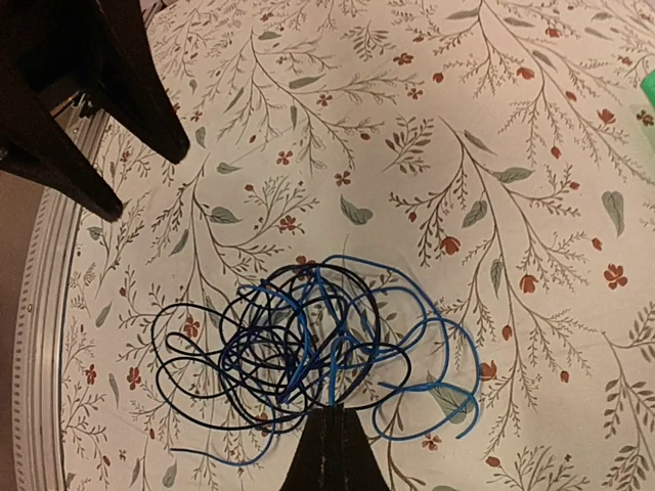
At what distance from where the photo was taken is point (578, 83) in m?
0.211

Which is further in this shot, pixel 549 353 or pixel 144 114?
pixel 549 353

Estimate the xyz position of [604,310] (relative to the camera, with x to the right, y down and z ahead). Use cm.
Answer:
(16.1, 3.9, 15.8)

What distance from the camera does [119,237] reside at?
0.298 m

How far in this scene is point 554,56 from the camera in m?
0.226

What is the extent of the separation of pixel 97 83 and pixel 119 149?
277mm

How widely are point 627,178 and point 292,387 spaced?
0.857ft

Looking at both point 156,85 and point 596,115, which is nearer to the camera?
point 156,85

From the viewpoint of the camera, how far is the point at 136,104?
0.118 meters

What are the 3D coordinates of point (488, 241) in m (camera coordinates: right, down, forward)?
(0.096, -0.001, 0.196)

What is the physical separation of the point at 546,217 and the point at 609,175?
64 mm

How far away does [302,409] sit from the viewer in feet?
0.633

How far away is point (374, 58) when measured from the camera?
10.99 inches

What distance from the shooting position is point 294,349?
208 millimetres

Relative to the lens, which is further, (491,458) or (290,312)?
(290,312)

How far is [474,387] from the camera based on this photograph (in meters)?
0.170

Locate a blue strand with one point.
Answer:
(330, 384)

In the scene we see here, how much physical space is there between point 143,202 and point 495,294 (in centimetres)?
30.6
